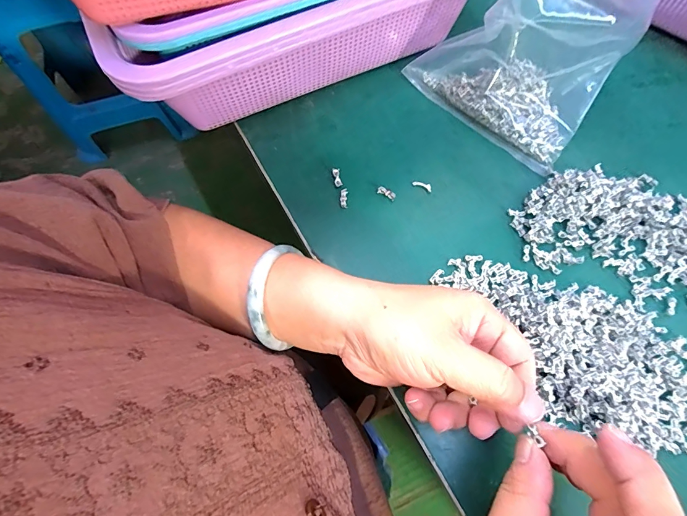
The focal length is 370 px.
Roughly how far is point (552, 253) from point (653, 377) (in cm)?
9.5

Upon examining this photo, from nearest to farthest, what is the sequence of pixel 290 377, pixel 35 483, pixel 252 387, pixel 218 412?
1. pixel 35 483
2. pixel 218 412
3. pixel 252 387
4. pixel 290 377

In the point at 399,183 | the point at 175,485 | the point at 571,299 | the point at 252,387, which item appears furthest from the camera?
the point at 399,183

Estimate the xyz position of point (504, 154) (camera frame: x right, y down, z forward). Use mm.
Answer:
(133, -85, 305)

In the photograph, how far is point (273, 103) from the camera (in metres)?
0.316

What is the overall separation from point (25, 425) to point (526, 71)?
0.378m

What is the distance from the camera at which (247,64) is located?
0.240m

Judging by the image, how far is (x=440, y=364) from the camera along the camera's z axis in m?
0.174

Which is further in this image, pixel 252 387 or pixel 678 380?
pixel 678 380

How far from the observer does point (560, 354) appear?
0.230 meters

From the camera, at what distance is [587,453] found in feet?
0.535

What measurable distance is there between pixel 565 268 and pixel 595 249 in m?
0.028

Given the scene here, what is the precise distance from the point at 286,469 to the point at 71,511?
0.274 ft

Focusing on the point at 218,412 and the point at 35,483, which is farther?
the point at 218,412

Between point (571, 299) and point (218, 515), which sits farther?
point (571, 299)

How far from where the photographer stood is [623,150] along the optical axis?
0.297m

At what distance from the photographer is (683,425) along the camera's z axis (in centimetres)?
22.4

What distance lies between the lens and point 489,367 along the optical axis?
0.565 feet

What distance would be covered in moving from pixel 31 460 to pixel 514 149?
34.0cm

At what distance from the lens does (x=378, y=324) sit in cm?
18.4

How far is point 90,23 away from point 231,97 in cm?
9.1

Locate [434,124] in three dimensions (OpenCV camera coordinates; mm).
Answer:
(77, -113, 312)

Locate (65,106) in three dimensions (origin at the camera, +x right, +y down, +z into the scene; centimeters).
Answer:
(-75.0, -40.7, 99.4)
